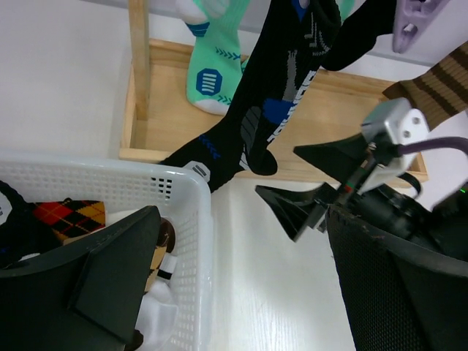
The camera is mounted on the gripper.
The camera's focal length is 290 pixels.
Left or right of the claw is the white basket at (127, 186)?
left
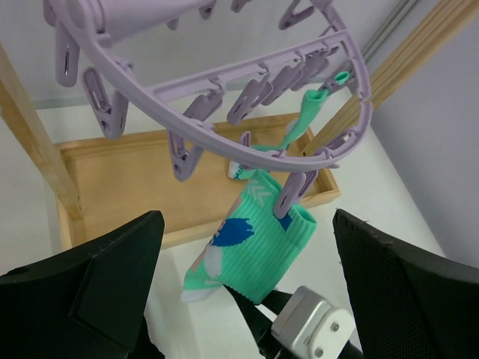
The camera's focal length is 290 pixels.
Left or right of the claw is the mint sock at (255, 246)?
right
